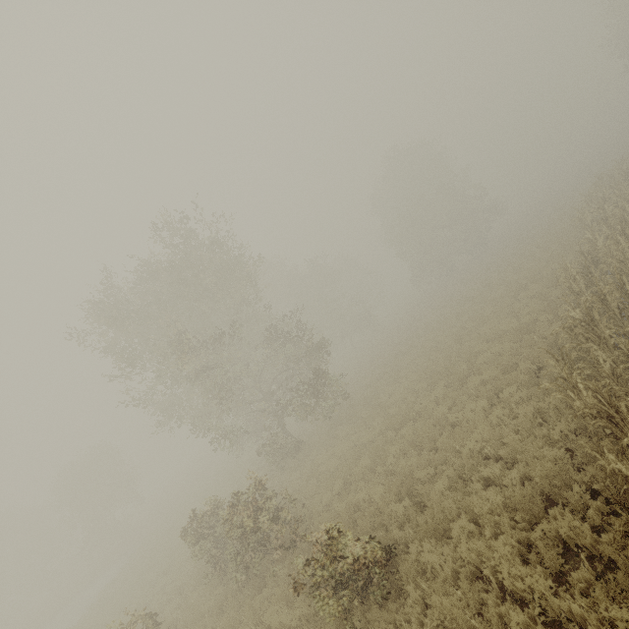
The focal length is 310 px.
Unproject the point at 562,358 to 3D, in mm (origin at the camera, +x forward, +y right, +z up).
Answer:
(8164, 6442, -1135)

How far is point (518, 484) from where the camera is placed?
23.7ft

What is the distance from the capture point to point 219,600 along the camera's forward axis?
36.6 ft

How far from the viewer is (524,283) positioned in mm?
19203

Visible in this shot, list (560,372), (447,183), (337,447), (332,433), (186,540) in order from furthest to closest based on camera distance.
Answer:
(447,183)
(332,433)
(337,447)
(186,540)
(560,372)

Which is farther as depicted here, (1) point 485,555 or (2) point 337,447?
(2) point 337,447

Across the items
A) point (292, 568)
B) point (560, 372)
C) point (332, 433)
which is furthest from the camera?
point (332, 433)

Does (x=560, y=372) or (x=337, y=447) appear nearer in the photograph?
(x=560, y=372)

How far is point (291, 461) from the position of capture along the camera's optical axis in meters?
18.8

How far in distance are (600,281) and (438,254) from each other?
29.0m

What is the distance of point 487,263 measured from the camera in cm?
3128

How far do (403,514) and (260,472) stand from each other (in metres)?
15.1

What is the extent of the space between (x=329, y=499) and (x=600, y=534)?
8.94 m

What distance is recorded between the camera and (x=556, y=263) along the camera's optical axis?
17.7 meters

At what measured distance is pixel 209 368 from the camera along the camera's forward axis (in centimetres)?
1653

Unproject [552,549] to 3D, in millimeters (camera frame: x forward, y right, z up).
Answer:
(5449, 4129, -4078)

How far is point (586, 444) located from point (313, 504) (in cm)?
1039

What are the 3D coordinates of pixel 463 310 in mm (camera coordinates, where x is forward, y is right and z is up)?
(22125, 10475, 311)

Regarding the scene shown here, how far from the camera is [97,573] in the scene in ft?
110

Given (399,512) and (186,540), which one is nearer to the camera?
(399,512)

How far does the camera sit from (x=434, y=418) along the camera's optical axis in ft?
41.2

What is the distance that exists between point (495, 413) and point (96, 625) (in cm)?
2439
